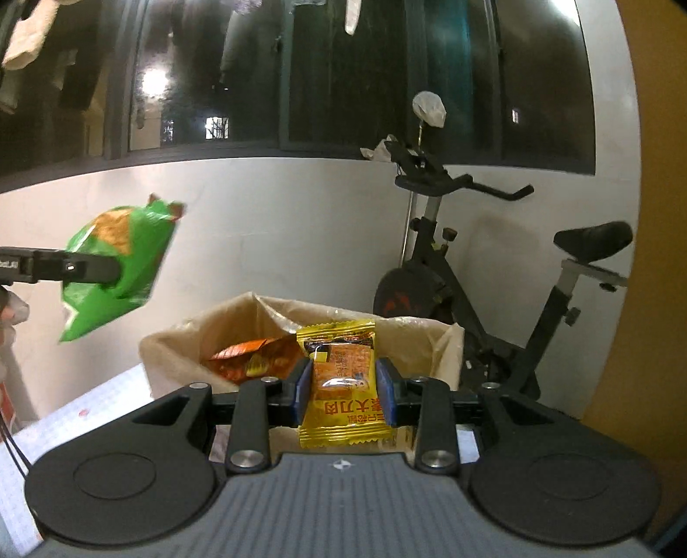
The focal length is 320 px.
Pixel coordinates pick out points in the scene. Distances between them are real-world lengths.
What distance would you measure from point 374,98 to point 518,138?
0.79 m

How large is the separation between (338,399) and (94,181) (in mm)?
1241

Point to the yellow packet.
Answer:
[343, 384]

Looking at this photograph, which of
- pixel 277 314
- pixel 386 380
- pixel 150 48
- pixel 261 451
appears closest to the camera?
pixel 261 451

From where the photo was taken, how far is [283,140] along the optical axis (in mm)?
1363

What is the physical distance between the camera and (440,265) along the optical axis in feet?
4.08

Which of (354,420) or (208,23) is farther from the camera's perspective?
(208,23)

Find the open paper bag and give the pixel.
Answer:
(171,350)

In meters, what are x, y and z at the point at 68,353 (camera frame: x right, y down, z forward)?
(-1.063, 0.275, 0.910)

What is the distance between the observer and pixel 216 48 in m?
1.10

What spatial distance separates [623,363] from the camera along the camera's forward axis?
1.240 ft

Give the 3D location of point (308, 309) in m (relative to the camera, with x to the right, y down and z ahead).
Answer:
(-0.046, 0.040, 0.433)

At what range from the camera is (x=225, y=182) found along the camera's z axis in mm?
1184

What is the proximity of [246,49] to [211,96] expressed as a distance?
0.29m

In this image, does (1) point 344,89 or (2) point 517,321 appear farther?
(1) point 344,89

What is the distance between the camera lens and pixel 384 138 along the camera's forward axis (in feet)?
5.20

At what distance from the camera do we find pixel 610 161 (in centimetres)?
76.1

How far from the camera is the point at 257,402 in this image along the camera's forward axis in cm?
8.3

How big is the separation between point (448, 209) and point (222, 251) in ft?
3.24
